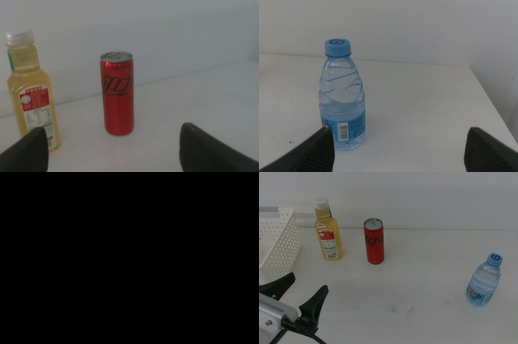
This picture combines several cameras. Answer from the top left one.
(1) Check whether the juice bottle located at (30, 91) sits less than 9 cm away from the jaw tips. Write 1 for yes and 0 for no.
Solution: 0
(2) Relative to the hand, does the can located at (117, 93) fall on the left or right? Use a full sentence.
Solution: The side of the gripper that the can located at (117, 93) is on is the right.
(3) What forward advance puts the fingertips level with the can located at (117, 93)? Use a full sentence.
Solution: Along the gripper's pointing direction, the can located at (117, 93) lies ahead of the fingertips by 23.0 cm.
